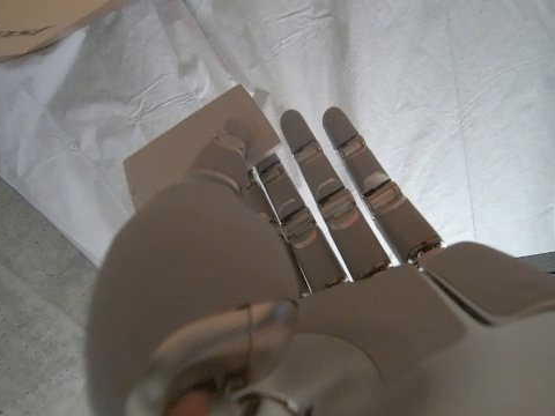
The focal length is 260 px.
Which is farther out, the surface at x=54, y=89 or the surface at x=406, y=22?
The more distant is the surface at x=54, y=89.
distance from camera to the surface at x=471, y=179?
The depth is 64.8 centimeters.
Looking at this photo, is the surface at x=35, y=162 or the surface at x=276, y=109 farther from where the picture was taken?
I think the surface at x=35, y=162.
Estimate the distance between the camera and the surface at x=278, y=28.
It's roughly 55.8 centimeters from the lens.
